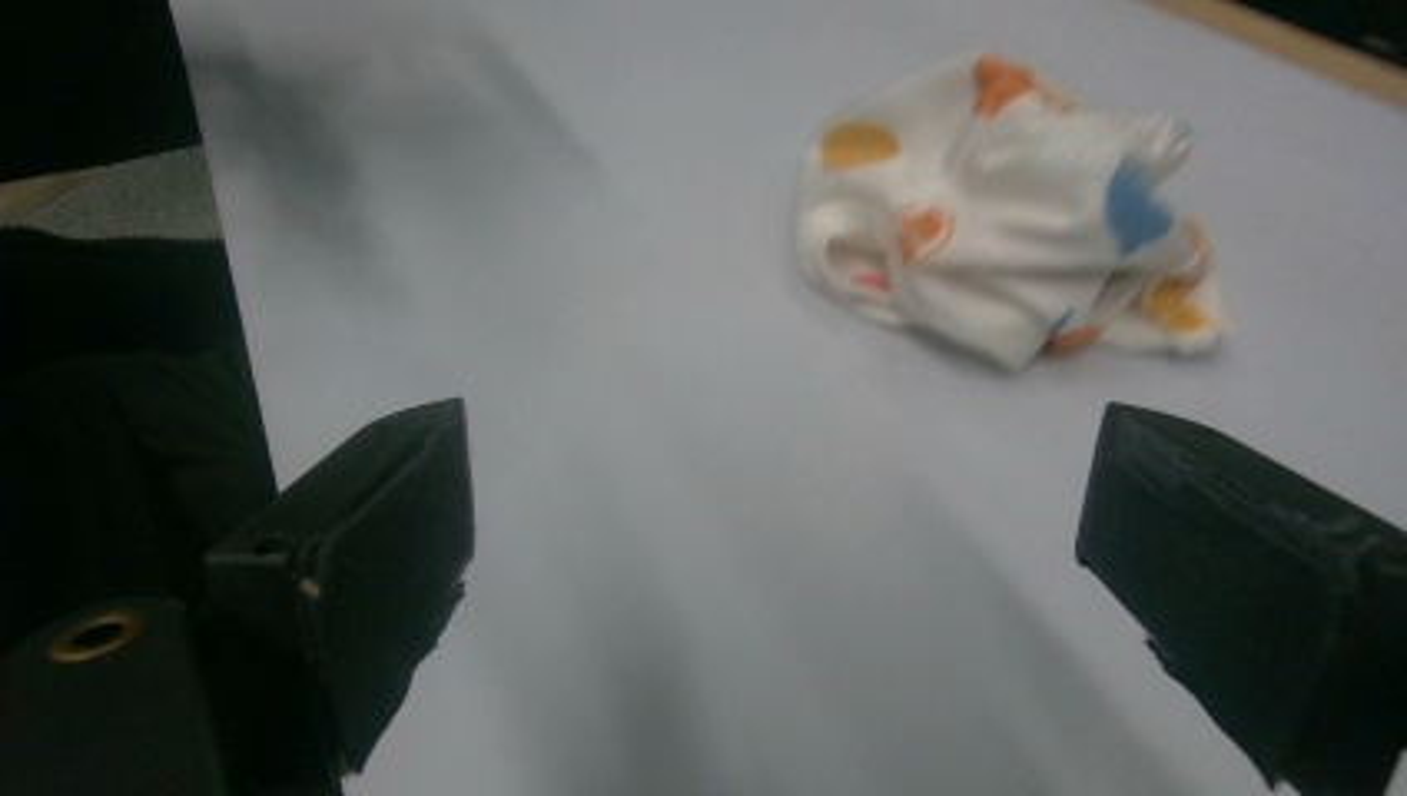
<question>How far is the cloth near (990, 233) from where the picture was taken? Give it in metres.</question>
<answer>0.209</answer>
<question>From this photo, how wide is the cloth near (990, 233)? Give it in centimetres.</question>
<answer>10.6</answer>
